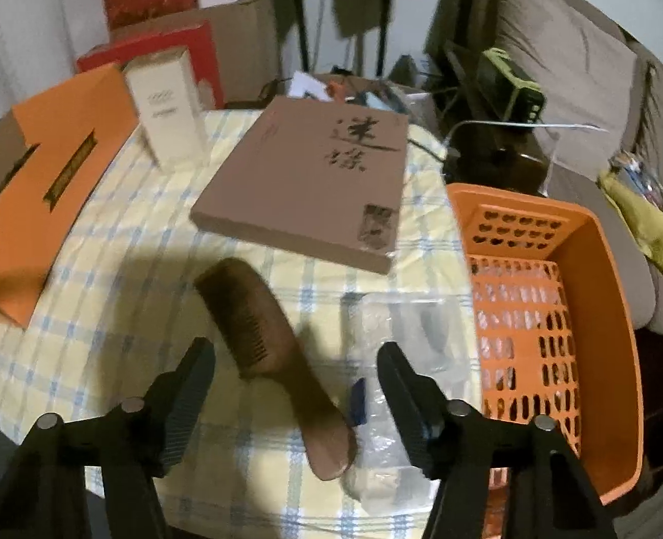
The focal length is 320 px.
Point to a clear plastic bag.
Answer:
(406,331)

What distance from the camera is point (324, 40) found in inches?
33.56

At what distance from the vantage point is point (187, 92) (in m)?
0.203

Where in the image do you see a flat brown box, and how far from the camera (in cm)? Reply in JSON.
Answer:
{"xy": [309, 183], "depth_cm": 23.3}

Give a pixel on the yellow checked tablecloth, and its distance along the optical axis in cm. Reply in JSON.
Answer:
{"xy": [109, 331], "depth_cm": 17.7}

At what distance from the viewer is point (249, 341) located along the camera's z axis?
18.4 centimetres

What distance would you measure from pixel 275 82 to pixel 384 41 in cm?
35.4

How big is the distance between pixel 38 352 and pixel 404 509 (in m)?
0.273

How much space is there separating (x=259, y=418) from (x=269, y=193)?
155 mm

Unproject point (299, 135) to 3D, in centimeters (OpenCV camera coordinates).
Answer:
(-2.7, -12.2, 26.8)

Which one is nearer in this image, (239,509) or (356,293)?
(239,509)

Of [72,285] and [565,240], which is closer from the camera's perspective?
[72,285]

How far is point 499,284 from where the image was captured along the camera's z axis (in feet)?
1.111

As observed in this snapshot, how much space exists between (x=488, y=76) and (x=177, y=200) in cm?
51.0

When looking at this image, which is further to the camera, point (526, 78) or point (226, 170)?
point (526, 78)

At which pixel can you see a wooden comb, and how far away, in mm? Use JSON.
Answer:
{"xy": [267, 331], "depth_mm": 188}

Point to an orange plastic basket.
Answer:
(611, 331)

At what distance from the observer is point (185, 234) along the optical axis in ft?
0.747

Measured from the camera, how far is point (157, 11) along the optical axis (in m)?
0.442

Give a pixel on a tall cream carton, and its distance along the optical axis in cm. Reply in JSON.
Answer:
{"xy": [166, 111], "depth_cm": 21.0}

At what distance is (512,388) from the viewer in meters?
0.277

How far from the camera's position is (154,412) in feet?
0.224

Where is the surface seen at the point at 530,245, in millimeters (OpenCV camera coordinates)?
(263, -29, 356)
